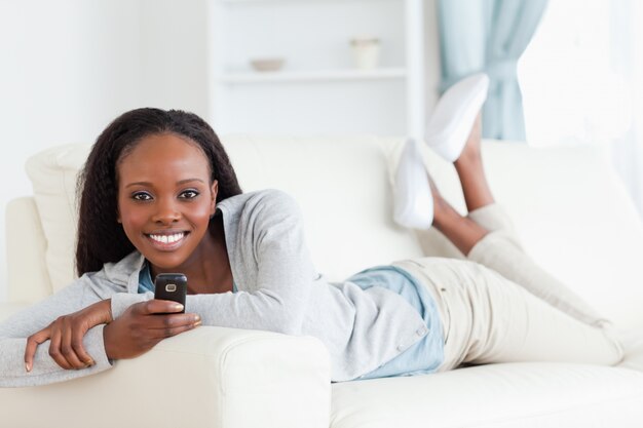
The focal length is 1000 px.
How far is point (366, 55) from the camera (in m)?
4.055
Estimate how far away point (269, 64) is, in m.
4.152
